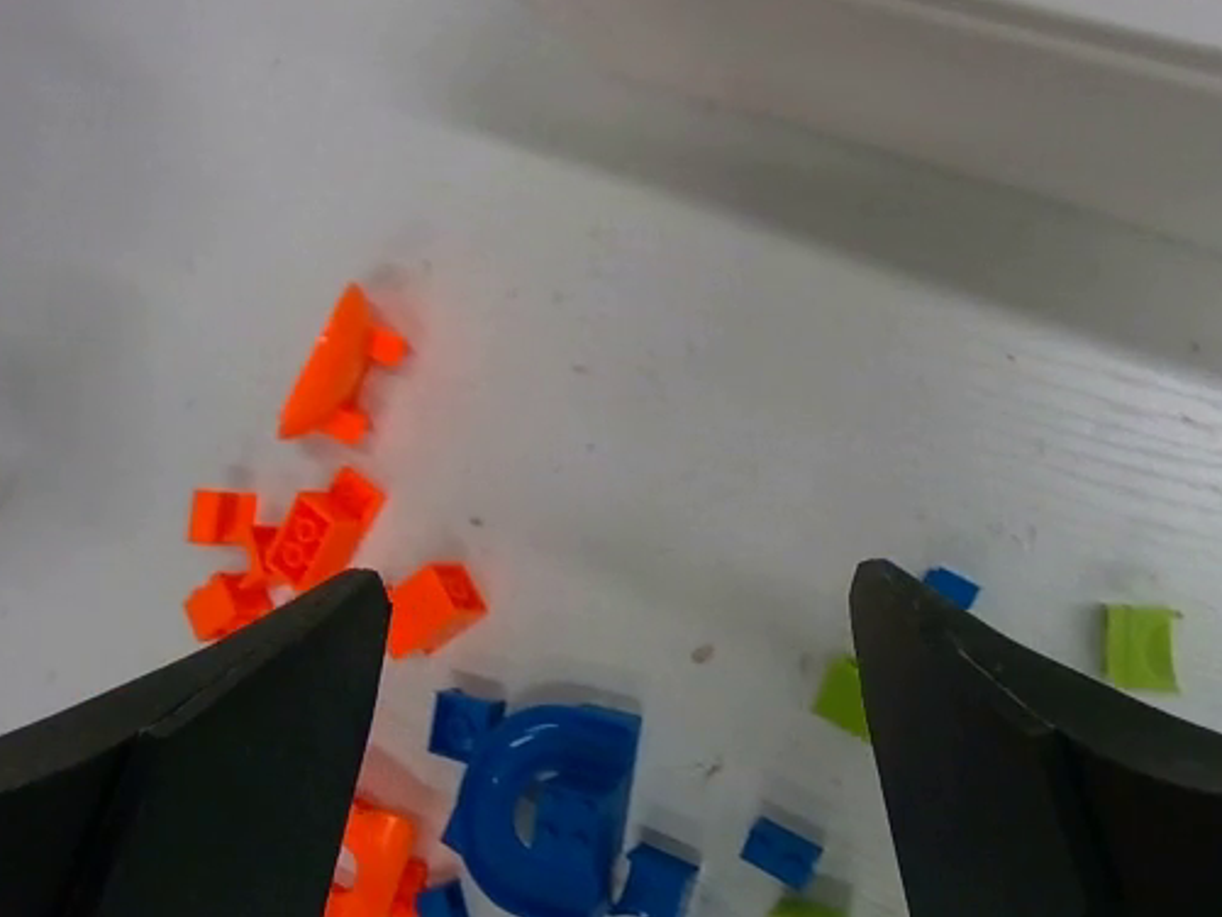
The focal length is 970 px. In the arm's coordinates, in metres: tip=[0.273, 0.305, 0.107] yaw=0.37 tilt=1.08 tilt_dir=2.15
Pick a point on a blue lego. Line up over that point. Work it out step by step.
Blue lego: at (789, 857)
Going straight down, the gripper lands at: (762, 598)
Error right in the image ≈ 0.006 m
Error up in the image ≈ -0.057 m
Image right, in the arm's axes = (cos(yaw), sin(yaw)) = (cos(0.37), sin(0.37)) = (0.932, 0.362)
Image up, in the arm's axes = (-sin(yaw), cos(yaw)) = (-0.362, 0.932)
Move = error right × image right + error up × image up = 0.006 × (0.932, 0.362) + (-0.057) × (-0.362, 0.932) = (0.026, -0.051) m
New position = tip + move = (0.273, 0.305) + (0.026, -0.051) = (0.299, 0.254) m
Length of the move = √(0.026² + (-0.051)²) = 0.057 m
Lined up before the move (within 0.02 m)? 0.057 ≥ 0.02, so no
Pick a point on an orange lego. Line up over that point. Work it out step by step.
Orange lego: at (437, 601)
Going straight down, the gripper lands at: (762, 598)
Error right in the image ≈ -0.079 m
Error up in the image ≈ 0.001 m
Image right, in the arm's axes = (cos(yaw), sin(yaw)) = (cos(0.37), sin(0.37)) = (0.932, 0.362)
Image up, in the arm's axes = (-sin(yaw), cos(yaw)) = (-0.362, 0.932)
Move = error right × image right + error up × image up = -0.079 × (0.932, 0.362) + 0.001 × (-0.362, 0.932) = (-0.074, -0.028) m
New position = tip + move = (0.273, 0.305) + (-0.074, -0.028) = (0.199, 0.277) m
Length of the move = √((-0.074)² + (-0.028)²) = 0.079 m
Lined up before the move (within 0.02 m)? 0.079 ≥ 0.02, so no
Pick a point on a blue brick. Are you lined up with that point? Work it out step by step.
Blue brick: at (442, 906)
Going straight down, the gripper lands at: (762, 598)
Error right in the image ≈ -0.085 m
Error up in the image ≈ -0.076 m
Image right, in the arm's axes = (cos(yaw), sin(yaw)) = (cos(0.37), sin(0.37)) = (0.932, 0.362)
Image up, in the arm's axes = (-sin(yaw), cos(yaw)) = (-0.362, 0.932)
Move = error right × image right + error up × image up = -0.085 × (0.932, 0.362) + (-0.076) × (-0.362, 0.932) = (-0.052, -0.102) m
New position = tip + move = (0.273, 0.305) + (-0.052, -0.102) = (0.221, 0.203) m
Length of the move = √((-0.052)² + (-0.102)²) = 0.114 m
Lined up (within 0.02 m)? 0.114 ≥ 0.02, so no
